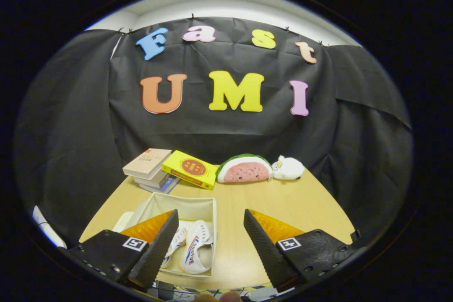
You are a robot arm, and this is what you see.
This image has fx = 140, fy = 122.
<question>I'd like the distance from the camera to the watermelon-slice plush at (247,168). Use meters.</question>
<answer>0.630 m</answer>
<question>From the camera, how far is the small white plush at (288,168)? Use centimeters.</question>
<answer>63.5 cm</answer>
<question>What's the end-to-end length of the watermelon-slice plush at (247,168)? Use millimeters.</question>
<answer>269 mm</answer>
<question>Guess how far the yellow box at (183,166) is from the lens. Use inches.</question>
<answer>25.2 in</answer>
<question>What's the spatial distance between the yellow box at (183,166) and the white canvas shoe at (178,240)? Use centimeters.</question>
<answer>40.6 cm</answer>
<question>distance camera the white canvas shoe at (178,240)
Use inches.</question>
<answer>11.8 in</answer>
